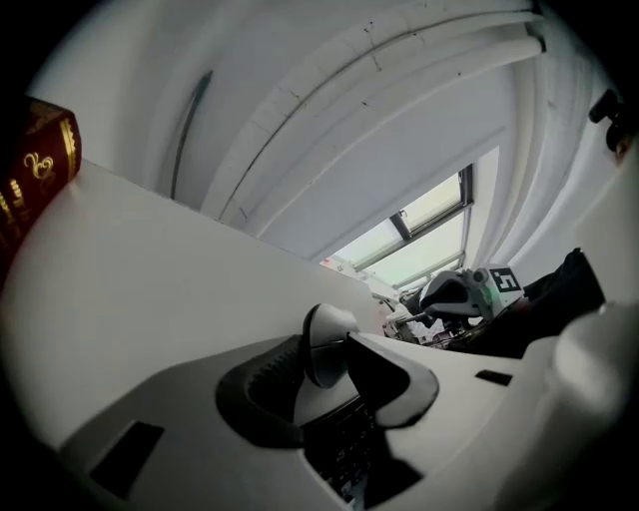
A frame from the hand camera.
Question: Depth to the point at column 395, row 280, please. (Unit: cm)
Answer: About 248.9 centimeters from the camera.

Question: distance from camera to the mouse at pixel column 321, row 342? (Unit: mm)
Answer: The mouse at pixel column 321, row 342 sits about 93 millimeters away.

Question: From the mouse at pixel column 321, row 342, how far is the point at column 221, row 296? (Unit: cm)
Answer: Estimated: 7.8 centimeters.

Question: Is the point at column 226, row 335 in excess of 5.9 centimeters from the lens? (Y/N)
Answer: Y

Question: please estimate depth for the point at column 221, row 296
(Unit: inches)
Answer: The point at column 221, row 296 sits about 3.8 inches away.

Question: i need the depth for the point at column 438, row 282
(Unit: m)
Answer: That's 0.201 meters.

